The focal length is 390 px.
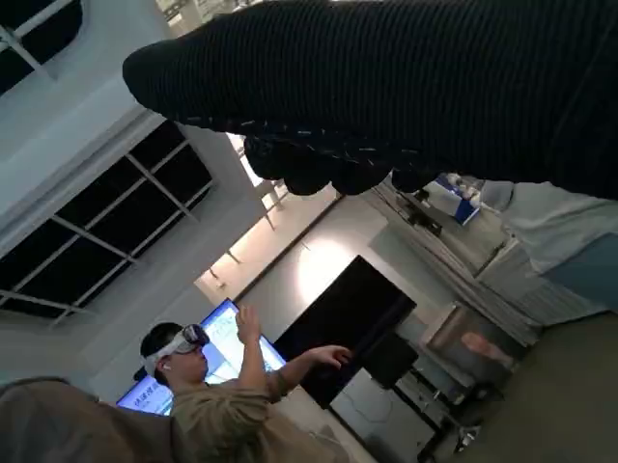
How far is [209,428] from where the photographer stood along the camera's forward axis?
84.1 centimetres

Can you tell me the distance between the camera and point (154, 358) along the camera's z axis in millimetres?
1073

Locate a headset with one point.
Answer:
(189,338)
